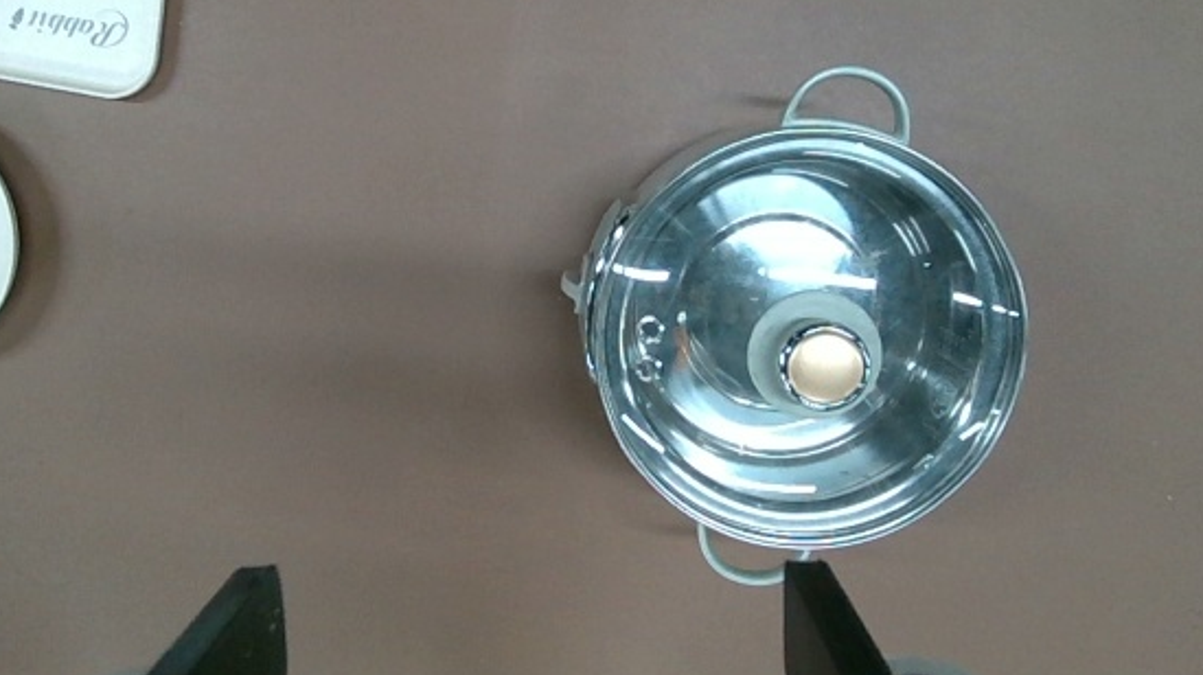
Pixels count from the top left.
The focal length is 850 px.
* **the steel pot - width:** 24.4 cm
